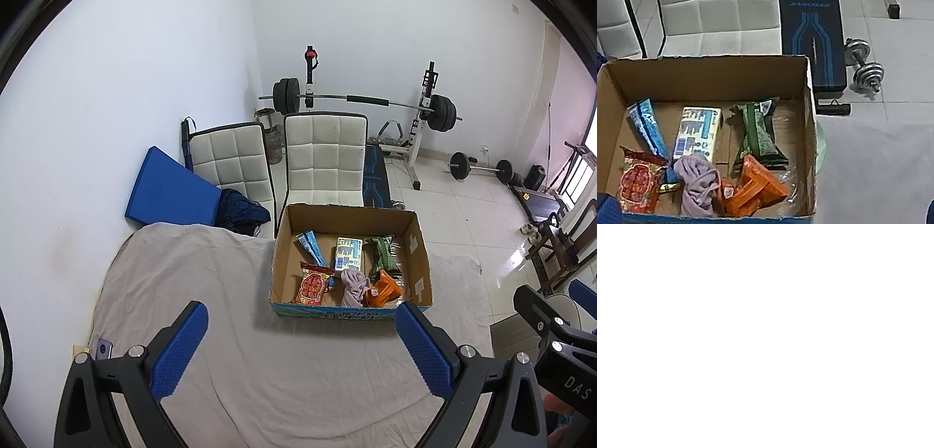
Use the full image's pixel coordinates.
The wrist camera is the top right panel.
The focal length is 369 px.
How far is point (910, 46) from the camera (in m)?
1.722
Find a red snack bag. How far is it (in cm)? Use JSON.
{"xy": [638, 181], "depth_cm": 49.1}
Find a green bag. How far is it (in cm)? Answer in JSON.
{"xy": [758, 131], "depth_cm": 52.6}
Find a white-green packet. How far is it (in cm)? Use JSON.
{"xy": [696, 131], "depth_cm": 53.8}
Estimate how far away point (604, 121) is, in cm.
54.1
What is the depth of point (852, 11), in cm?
190.3
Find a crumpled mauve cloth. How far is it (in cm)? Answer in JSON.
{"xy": [696, 185], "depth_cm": 46.5}
